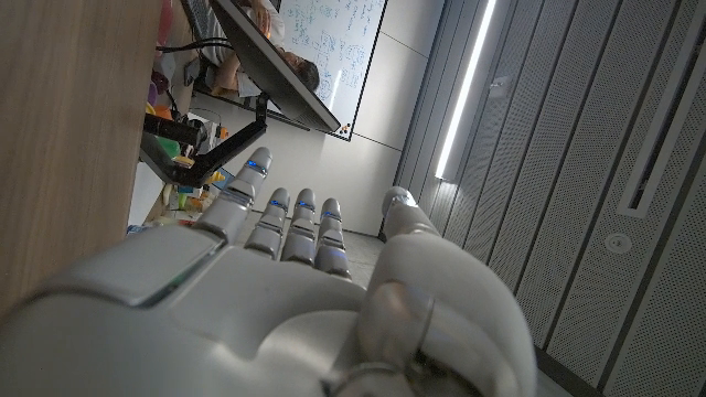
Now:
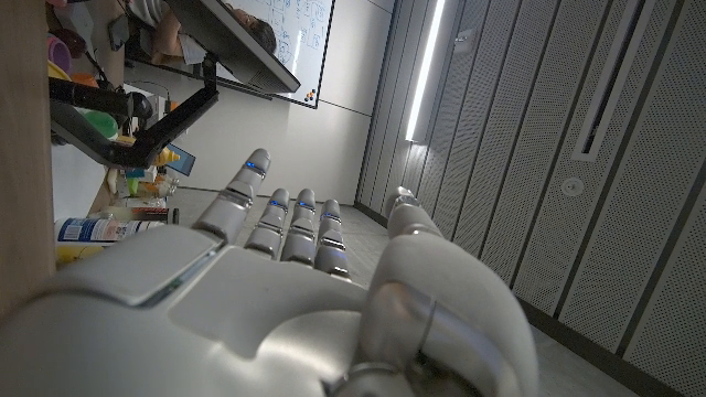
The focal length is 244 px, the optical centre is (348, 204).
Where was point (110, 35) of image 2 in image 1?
[185, 74]
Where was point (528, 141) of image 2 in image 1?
[567, 190]
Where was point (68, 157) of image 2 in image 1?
[139, 172]
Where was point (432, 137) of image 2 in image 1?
[463, 177]
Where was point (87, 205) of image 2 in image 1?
[144, 214]
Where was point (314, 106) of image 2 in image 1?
[348, 138]
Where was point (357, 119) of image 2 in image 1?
[388, 153]
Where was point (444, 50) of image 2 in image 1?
[478, 94]
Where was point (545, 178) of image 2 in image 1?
[586, 230]
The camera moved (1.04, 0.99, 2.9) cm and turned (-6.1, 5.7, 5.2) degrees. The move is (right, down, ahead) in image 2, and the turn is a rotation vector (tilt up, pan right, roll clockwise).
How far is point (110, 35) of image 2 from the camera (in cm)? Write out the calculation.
In image 1: (185, 74)
Lens distortion: small, but non-square pixels can throw off triangulation
Depth by eye ≈ 76.9 cm
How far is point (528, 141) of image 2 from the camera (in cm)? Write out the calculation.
In image 1: (567, 190)
Lens distortion: small
Without the rotation = (567, 190) rotated by (6.1, -5.7, -5.2) degrees = (526, 148)
Shift in y = 148 − 141 = 7 px, too small to triangulate
Depth by eye ≈ 121.3 cm
